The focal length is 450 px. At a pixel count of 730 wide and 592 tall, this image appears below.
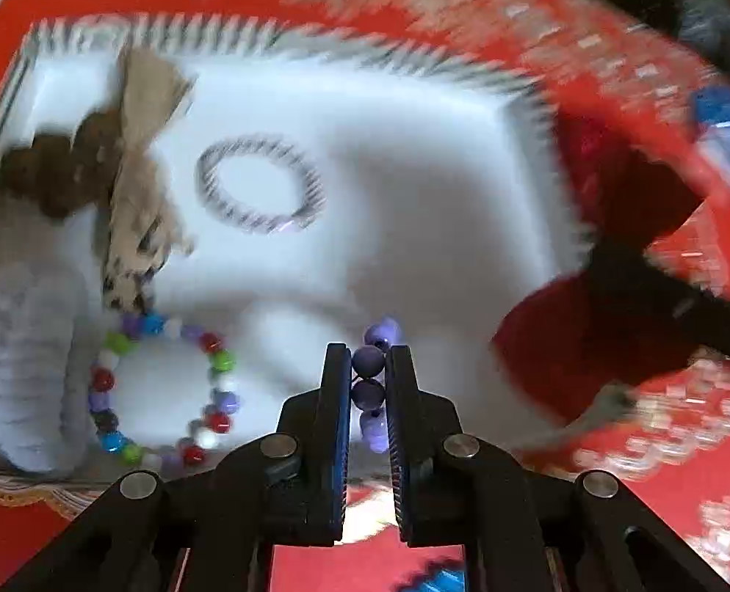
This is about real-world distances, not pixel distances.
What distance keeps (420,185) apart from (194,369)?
158mm

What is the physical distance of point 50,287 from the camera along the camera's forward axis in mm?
150

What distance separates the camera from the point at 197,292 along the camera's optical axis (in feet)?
0.64

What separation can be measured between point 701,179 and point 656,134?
0.263ft

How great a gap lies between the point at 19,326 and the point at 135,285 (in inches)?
2.19

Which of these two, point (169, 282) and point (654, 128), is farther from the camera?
point (654, 128)

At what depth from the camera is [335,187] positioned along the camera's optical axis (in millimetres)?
235

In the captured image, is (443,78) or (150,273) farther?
(443,78)

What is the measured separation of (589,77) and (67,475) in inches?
19.63

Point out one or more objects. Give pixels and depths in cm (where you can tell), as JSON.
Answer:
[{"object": "silver bangle", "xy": [261, 183]}, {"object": "purple bead bracelet", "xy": [370, 382]}, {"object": "white tray", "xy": [429, 183], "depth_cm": 25.5}, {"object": "multicoloured bead bracelet", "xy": [165, 389]}]

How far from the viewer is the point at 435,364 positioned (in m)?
0.22

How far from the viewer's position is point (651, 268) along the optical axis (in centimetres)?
12.2

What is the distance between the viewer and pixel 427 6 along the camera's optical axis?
324mm

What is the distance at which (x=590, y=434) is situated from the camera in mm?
240

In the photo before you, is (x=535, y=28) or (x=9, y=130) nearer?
(x=9, y=130)

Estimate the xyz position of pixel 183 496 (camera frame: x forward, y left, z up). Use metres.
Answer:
(0.075, 0.034, -0.038)

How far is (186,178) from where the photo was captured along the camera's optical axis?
0.689ft

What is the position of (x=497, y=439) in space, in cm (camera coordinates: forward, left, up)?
(21.9, -6.8, -7.5)
